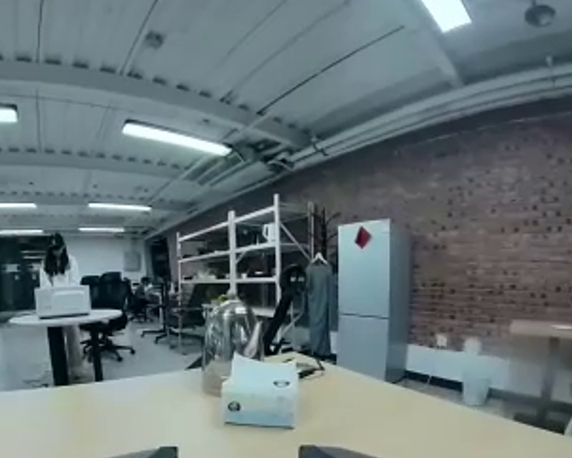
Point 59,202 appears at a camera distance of 4.258m.
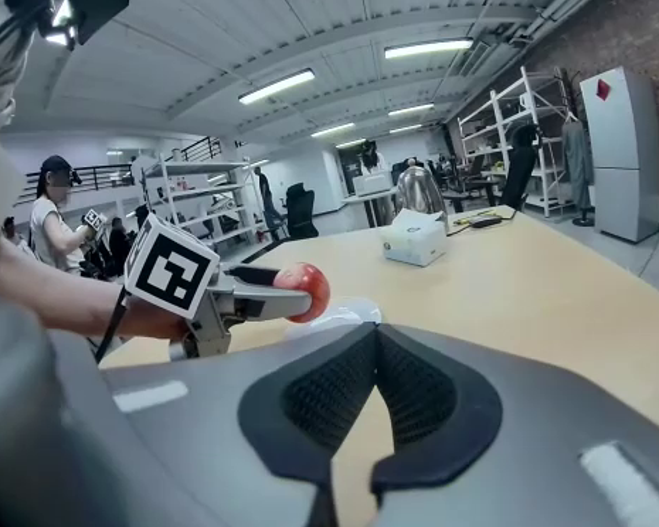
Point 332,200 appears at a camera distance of 5.029m.
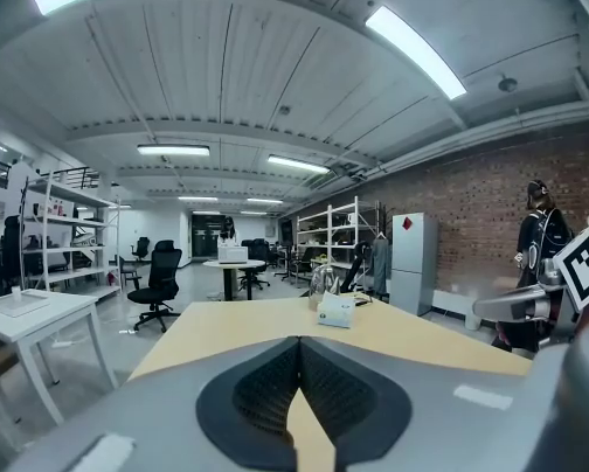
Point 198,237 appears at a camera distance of 5.373m.
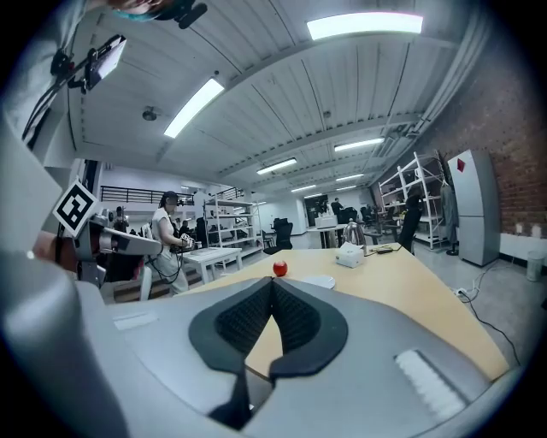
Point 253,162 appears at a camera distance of 3.303m.
